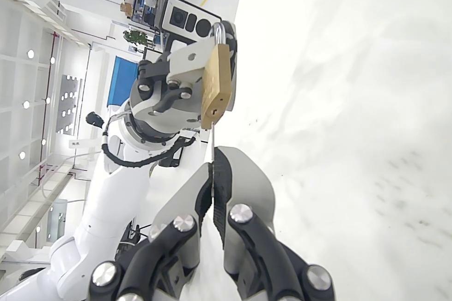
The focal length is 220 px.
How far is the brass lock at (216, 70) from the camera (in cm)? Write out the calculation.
Real size ≈ 4.5 cm
Edge pixels: (215, 122), (217, 43)
Size in the image = √((217 − 215)² + (122 − 43)²) = 79 px
Depth = focal length × real size / size in the image = 220 × 4.5 / 79 = 12.5 cm
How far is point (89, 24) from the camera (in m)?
5.123
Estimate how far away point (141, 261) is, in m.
0.072
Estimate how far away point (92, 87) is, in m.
5.667
